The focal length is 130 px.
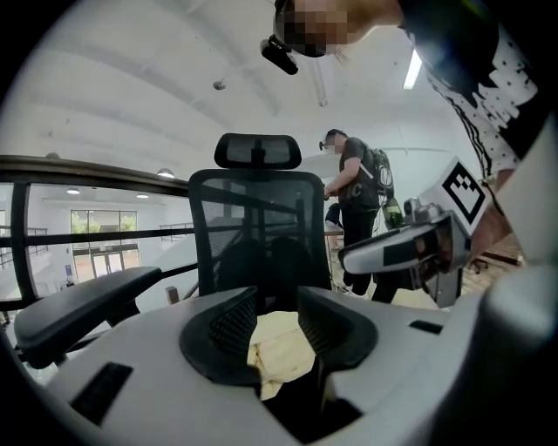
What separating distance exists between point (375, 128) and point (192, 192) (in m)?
3.214

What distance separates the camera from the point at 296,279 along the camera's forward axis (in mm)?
437

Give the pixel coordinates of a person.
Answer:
[357,210]

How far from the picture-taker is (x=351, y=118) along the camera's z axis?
6.795 ft

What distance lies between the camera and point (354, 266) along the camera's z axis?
108mm

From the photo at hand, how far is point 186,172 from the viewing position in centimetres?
391.5

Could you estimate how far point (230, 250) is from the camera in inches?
15.39

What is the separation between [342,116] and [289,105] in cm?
123.9

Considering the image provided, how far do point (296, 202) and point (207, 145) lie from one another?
4.075 meters

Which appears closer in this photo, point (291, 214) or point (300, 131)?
point (291, 214)

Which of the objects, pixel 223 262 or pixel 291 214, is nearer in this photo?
pixel 223 262

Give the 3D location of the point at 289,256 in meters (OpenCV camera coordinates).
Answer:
(0.040, 0.124, 0.442)

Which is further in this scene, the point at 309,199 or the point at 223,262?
the point at 309,199

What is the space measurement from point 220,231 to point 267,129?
3.245 metres

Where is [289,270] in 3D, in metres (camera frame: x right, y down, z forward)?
(0.041, 0.172, 0.435)

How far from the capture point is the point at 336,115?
218.0cm

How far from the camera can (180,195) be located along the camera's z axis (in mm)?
525

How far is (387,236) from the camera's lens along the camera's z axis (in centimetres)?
10.2
